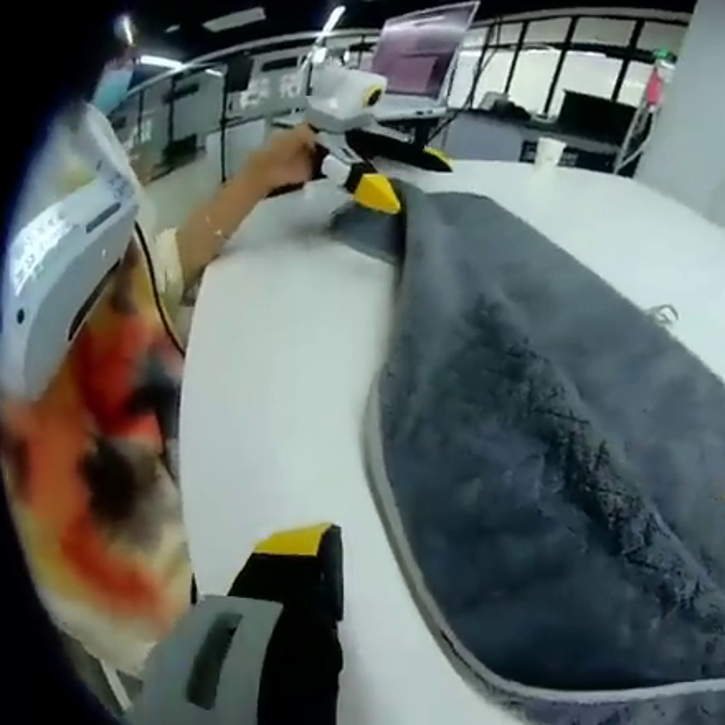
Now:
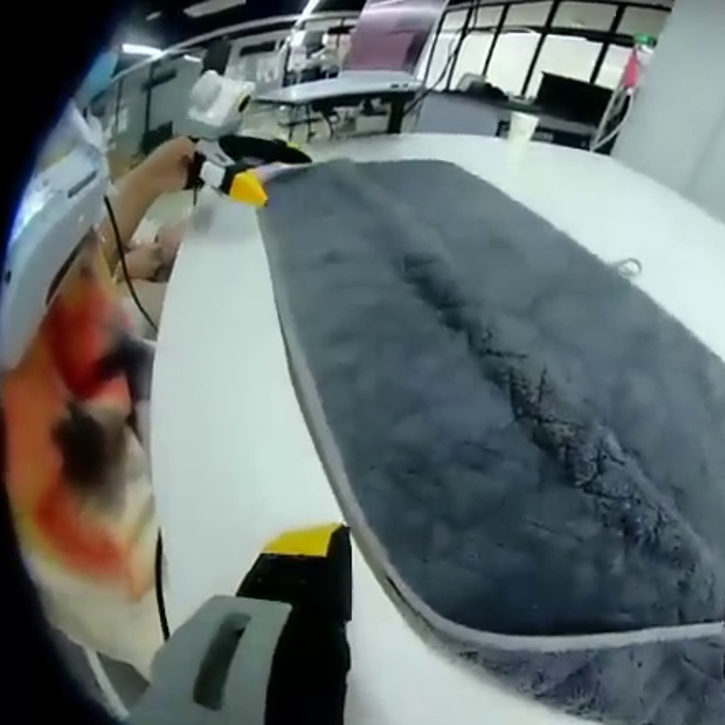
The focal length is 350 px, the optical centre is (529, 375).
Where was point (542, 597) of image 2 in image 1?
[583, 659]
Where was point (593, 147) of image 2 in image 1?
[617, 167]
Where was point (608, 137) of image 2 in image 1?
[632, 157]
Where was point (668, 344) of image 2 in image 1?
[704, 401]
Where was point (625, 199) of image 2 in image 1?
[656, 230]
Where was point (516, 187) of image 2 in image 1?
[549, 223]
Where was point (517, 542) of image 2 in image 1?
[563, 612]
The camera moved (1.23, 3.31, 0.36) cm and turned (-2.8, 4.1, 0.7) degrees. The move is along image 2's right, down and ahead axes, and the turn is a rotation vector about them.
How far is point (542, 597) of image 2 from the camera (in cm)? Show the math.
In image 1: (583, 659)
Lens distortion: too large to triangulate
Depth by eye ≈ 12.7 cm
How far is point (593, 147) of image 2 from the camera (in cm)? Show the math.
In image 1: (617, 167)
Lens distortion: too large to triangulate
Depth by eye ≈ 240.4 cm
